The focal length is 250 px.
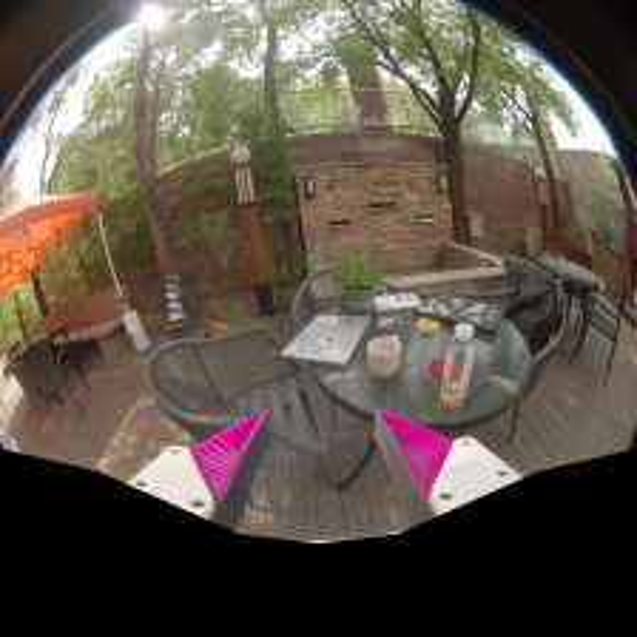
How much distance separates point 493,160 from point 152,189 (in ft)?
17.39

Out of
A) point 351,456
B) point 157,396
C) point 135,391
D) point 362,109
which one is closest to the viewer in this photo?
point 157,396

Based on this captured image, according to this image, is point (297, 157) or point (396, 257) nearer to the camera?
point (297, 157)

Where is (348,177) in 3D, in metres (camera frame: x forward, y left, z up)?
(3.050, -0.392, 1.934)

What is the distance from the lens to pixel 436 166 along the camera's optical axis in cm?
291.7

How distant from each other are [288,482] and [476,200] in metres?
4.34

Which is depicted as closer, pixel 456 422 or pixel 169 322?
pixel 456 422

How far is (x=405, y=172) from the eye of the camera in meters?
2.99

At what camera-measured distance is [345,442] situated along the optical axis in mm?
1259

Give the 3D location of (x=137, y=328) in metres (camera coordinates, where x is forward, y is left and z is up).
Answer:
(2.371, 2.173, -0.135)

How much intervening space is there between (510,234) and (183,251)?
550.2cm

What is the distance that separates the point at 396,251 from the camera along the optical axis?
11.261ft

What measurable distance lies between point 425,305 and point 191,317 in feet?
9.72

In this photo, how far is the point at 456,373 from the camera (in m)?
0.45

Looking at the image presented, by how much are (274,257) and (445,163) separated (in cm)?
305.3

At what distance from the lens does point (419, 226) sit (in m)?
3.29

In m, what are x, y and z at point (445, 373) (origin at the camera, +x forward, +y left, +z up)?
(0.477, -0.269, -0.122)

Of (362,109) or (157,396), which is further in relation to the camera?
(362,109)

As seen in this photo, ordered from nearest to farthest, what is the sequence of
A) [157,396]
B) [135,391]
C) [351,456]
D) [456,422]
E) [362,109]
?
[456,422], [157,396], [351,456], [135,391], [362,109]

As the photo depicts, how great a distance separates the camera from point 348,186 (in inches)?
121.93

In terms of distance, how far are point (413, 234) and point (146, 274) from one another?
3977mm

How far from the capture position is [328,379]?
660mm

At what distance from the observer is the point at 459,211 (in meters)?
3.09
